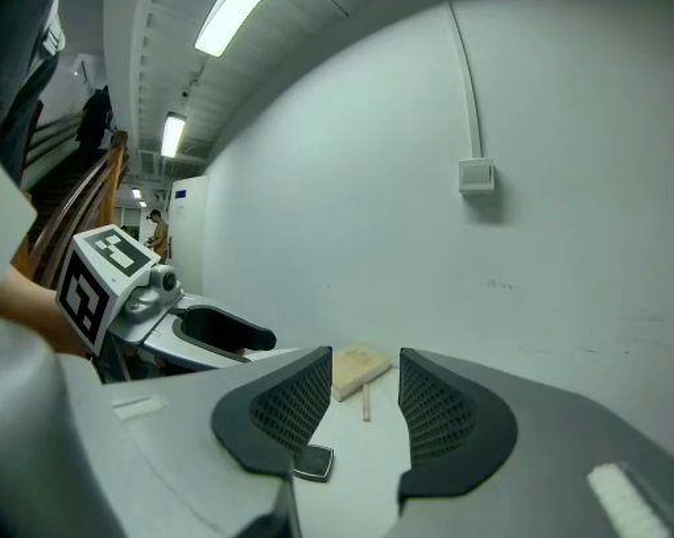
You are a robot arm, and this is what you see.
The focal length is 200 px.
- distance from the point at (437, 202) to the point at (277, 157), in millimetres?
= 975
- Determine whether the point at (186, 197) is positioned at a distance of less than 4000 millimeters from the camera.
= yes
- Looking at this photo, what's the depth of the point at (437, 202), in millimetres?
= 489
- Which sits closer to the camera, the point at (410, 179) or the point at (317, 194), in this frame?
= point at (410, 179)
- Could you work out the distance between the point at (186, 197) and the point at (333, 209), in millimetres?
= 2958
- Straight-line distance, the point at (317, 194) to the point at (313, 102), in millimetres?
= 544
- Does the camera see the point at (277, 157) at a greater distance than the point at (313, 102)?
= yes
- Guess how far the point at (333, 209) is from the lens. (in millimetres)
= 764
